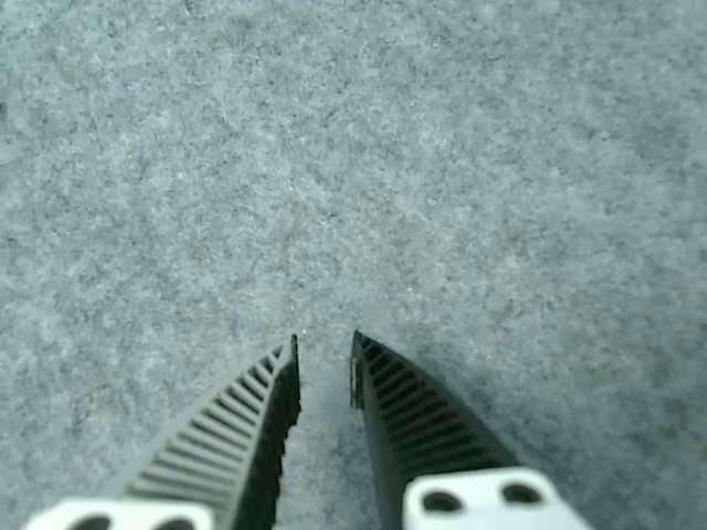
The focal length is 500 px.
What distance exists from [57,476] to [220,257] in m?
0.09

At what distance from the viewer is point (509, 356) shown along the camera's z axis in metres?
0.16

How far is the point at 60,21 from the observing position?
20.6cm

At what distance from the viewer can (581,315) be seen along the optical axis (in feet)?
0.54

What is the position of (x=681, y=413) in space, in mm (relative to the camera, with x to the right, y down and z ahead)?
(106, 49, 157)

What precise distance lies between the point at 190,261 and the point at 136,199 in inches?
1.28

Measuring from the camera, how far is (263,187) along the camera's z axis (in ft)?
0.60

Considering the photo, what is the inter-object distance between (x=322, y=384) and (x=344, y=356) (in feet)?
0.04

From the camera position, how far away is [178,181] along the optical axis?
0.19m

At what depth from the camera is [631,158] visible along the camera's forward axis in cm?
17.5

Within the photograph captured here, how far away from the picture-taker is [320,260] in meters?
0.17

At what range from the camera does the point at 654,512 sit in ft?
0.50

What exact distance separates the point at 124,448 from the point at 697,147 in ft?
0.72

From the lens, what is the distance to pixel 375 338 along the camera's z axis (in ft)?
0.55

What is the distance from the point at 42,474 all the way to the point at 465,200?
0.557 feet

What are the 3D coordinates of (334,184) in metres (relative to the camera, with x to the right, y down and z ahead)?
(-0.003, -0.027, 0.182)

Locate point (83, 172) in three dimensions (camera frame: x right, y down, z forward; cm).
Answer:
(-9.8, -3.2, 19.0)

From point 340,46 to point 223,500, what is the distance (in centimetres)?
16.8
